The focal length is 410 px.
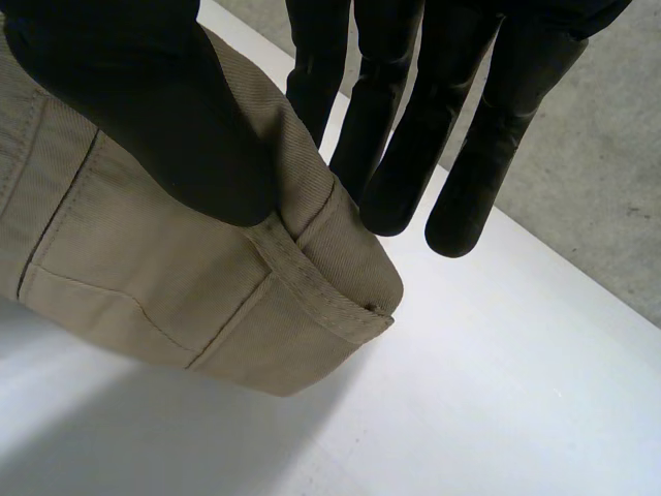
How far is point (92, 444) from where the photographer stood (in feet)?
0.454

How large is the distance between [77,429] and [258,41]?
67.9 cm

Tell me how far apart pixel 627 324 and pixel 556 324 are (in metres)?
0.198

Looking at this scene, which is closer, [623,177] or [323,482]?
[323,482]

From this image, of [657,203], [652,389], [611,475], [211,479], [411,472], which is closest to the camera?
[211,479]

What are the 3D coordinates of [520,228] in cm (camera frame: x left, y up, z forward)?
(-29.0, 2.4, 60.8)

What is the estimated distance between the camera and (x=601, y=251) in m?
0.583

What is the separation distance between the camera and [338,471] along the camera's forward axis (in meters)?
0.172

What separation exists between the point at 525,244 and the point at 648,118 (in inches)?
8.43

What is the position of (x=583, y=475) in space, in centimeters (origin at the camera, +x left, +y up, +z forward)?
(-15.7, -14.2, 24.7)

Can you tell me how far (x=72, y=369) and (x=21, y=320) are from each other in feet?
0.098

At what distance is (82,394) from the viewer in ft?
0.487

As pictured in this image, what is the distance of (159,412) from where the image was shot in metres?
0.156

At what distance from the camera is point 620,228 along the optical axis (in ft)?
1.848

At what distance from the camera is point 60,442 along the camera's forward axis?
0.442ft

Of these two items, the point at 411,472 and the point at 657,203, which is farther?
the point at 657,203

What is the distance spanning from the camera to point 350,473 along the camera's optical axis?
17.4 centimetres

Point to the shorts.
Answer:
(208, 311)
